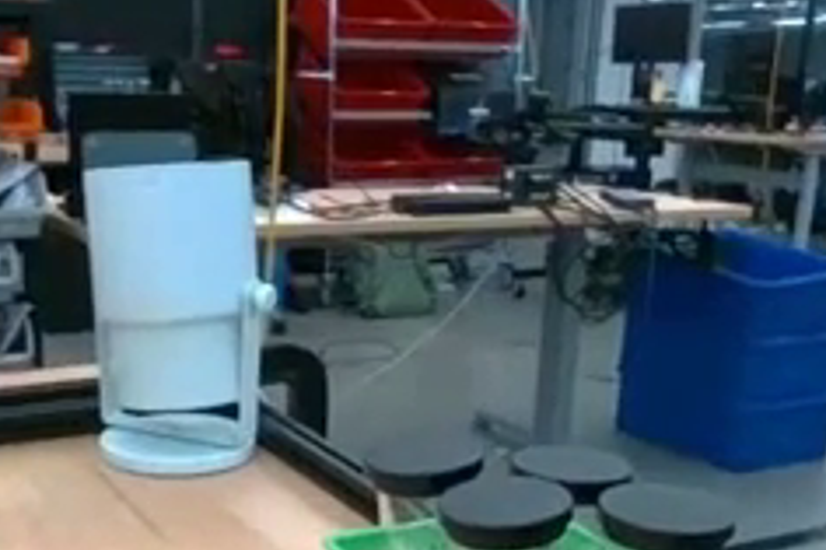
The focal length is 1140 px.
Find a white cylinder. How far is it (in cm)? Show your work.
Location: (166, 208)
Opposite edges: (166, 167), (185, 408)
Span in pixels = √((185 − 166)² + (408 − 167)²) = 242 px
Actual span ≈ 14.6 cm
Distance from the camera = focal length × actual span ÷ span in pixels = 1140 × 14.6 ÷ 242 = 68.8 cm
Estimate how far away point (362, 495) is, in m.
0.657
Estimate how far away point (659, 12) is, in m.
4.374
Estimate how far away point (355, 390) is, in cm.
349.0
